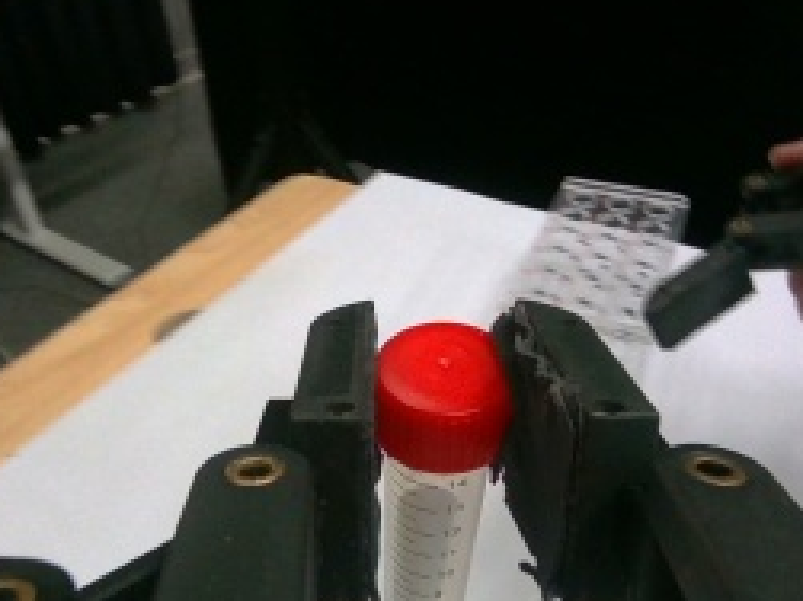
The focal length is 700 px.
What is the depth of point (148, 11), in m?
2.348
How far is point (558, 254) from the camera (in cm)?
40.8
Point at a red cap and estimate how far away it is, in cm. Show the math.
Location: (439, 375)
Edges: (444, 324), (444, 471)
Apparent size = 471 - 324 = 147 px
Real size: about 2.1 cm
Depth = focal length * real size / apparent size = 700 * 2.1 / 147 = 10.0 cm
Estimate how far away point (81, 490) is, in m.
0.371
